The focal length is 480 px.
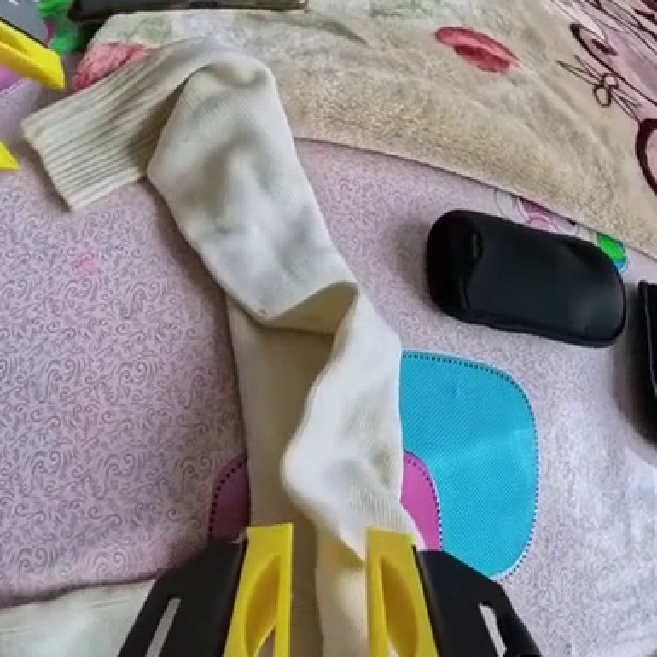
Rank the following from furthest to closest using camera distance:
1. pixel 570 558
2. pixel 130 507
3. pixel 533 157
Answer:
1. pixel 533 157
2. pixel 570 558
3. pixel 130 507

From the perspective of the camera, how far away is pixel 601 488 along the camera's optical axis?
0.353 meters

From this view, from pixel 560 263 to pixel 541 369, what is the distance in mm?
91

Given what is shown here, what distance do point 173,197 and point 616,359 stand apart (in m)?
0.407

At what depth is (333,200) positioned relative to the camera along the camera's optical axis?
40.6cm

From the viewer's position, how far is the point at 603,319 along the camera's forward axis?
39.1 cm

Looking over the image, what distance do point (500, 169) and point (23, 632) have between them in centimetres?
51.3

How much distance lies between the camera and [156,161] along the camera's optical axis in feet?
1.180

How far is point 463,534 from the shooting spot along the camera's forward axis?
30.1 centimetres

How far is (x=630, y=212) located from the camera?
47.2 cm

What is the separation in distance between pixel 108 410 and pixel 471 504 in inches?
10.01

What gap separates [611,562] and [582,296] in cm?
22.6

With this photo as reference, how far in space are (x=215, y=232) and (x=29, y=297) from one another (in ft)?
0.448

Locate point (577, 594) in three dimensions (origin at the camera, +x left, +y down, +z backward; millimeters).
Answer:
(-202, 191, -304)

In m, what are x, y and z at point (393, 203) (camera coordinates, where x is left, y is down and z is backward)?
(-0.054, -0.109, -0.423)

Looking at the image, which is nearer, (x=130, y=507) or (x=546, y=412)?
(x=130, y=507)

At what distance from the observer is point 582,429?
0.373 m

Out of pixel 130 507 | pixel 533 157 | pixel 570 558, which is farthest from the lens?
pixel 533 157

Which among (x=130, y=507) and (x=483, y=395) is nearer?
(x=130, y=507)

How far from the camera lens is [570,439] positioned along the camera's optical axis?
364mm

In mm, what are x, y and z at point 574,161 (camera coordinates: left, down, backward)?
(-243, -190, -468)

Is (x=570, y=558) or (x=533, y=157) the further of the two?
(x=533, y=157)

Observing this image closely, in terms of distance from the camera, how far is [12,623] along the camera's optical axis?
20.0 centimetres
